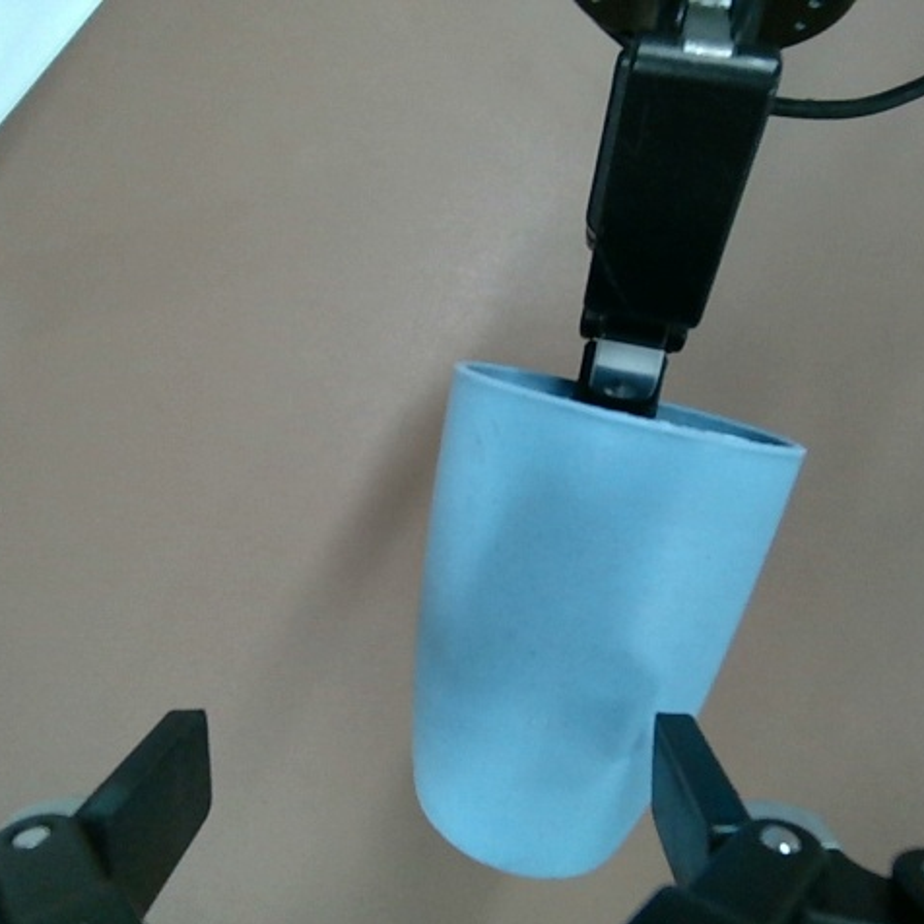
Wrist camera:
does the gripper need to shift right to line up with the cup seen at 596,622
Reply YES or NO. YES
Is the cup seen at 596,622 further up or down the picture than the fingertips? up
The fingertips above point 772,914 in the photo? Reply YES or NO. YES
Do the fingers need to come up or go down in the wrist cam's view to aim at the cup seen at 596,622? up
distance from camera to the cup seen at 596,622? 6.0 inches
